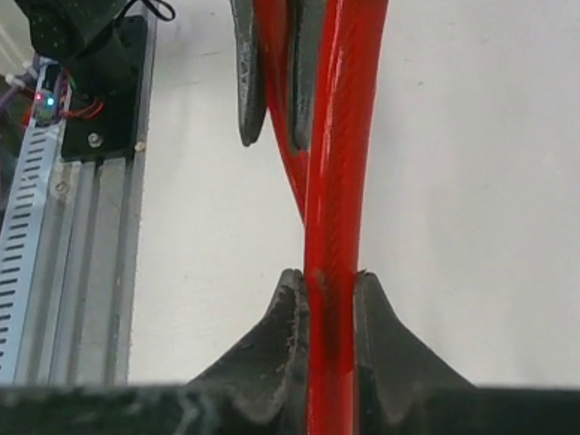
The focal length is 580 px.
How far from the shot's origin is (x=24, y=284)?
510 mm

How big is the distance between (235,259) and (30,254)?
184 mm

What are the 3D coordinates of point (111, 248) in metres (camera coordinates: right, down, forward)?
(-0.153, 0.027, 0.518)

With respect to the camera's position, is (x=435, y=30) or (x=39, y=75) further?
(x=39, y=75)

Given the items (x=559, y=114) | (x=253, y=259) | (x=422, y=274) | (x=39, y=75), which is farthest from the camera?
(x=39, y=75)

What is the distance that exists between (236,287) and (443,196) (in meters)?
0.19

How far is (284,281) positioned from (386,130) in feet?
1.40

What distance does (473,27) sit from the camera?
59.8 cm

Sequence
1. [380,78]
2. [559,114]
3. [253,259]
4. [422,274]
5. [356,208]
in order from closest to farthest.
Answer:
[356,208] < [422,274] < [253,259] < [559,114] < [380,78]

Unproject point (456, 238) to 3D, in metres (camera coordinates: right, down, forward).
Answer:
(0.137, 0.017, 0.469)

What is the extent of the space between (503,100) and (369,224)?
18.6 centimetres

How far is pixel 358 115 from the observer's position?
0.12 meters

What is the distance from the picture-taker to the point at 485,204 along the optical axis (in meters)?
0.48

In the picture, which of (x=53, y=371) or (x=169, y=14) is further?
(x=169, y=14)

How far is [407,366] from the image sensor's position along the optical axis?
0.279 feet

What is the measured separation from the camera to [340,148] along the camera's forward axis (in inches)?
4.76

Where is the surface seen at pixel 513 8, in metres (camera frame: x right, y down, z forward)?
(0.240, -0.226, 0.605)

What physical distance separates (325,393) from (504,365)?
0.32 metres

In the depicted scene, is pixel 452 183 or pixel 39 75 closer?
pixel 452 183

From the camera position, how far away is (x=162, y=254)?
1.648ft

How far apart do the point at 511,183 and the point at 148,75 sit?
38.5 cm

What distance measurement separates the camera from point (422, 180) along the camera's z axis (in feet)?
1.65

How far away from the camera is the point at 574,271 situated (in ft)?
1.44
